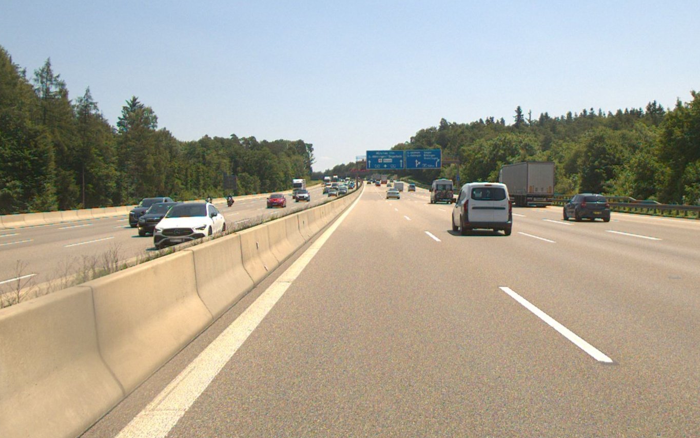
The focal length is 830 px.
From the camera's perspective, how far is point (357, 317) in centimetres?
1016

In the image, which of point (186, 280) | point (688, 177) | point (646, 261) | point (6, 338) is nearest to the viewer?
point (6, 338)

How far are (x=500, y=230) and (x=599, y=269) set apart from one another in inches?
474

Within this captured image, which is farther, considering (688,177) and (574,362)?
(688,177)

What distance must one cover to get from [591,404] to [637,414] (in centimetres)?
32

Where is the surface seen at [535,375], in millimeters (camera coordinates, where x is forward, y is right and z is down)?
(6942, 1555, 1248)

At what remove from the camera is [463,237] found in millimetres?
26947

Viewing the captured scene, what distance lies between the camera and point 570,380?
270 inches

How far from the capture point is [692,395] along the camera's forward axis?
625 centimetres

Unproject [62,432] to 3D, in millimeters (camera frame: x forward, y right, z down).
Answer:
(4876, -1642, 1163)

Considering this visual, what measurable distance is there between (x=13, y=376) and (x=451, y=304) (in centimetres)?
731

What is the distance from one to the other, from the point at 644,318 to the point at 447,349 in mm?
3337

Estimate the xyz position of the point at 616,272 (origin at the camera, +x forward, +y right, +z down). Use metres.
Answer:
(15.95, 5.18, 0.99)

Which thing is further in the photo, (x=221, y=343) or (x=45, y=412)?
(x=221, y=343)

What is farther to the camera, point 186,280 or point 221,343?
point 186,280

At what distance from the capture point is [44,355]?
515 cm

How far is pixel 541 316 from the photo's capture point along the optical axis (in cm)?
1022

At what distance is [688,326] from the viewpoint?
374 inches

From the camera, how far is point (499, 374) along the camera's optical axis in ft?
22.9

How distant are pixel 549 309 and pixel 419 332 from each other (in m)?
2.47

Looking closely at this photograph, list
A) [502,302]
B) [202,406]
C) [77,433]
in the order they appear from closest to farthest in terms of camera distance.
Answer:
1. [77,433]
2. [202,406]
3. [502,302]

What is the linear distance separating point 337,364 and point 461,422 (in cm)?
196

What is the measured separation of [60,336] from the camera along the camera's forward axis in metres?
5.40
